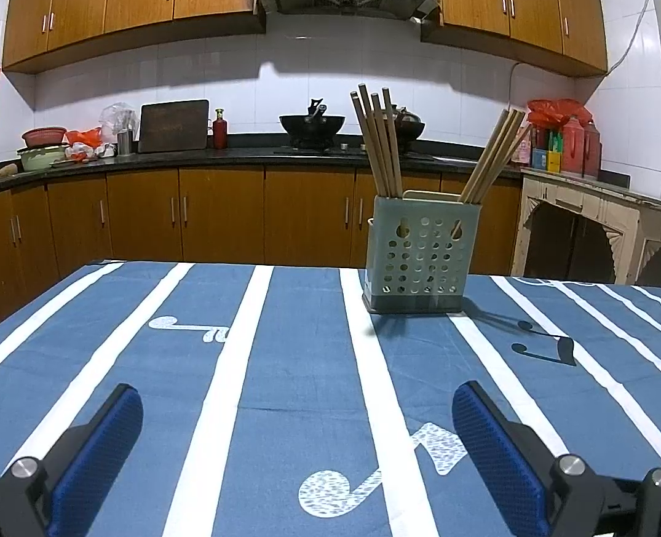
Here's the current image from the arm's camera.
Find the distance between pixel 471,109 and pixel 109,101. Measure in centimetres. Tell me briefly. Looks like 220.4 centimetres.
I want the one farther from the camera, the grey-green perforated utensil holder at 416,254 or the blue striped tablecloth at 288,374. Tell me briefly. The more distant is the grey-green perforated utensil holder.
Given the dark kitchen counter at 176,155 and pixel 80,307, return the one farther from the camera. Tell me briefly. The dark kitchen counter at 176,155 lies farther out.
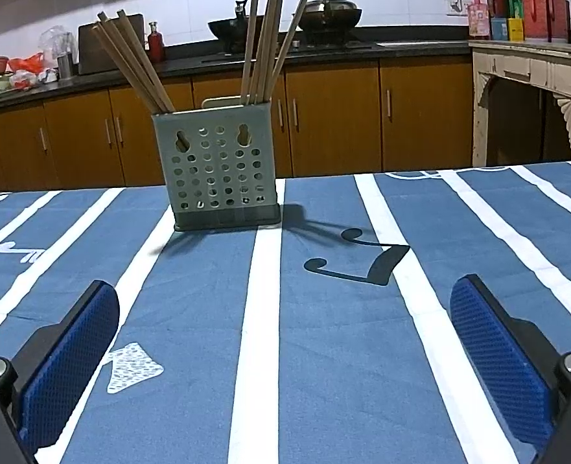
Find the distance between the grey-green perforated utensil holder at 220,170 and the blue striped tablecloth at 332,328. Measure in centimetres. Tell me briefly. Looks like 22.8 centimetres.
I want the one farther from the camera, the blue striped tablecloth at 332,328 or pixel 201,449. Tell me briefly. The more distant is the blue striped tablecloth at 332,328.
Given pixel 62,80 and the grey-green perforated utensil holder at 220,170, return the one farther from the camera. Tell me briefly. Pixel 62,80 lies farther out.
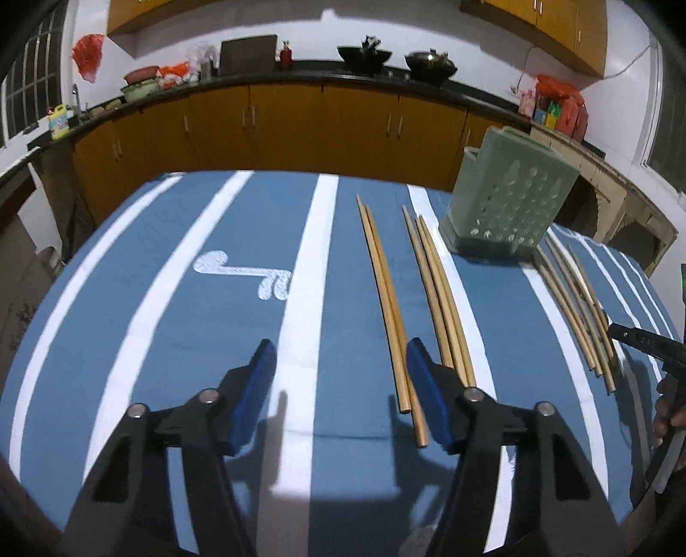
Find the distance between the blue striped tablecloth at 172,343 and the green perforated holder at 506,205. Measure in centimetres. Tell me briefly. Looks like 32.6 centimetres.
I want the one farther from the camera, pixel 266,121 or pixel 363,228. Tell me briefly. The more distant is pixel 266,121.
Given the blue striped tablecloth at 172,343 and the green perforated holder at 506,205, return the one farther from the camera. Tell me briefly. The green perforated holder lies farther out.
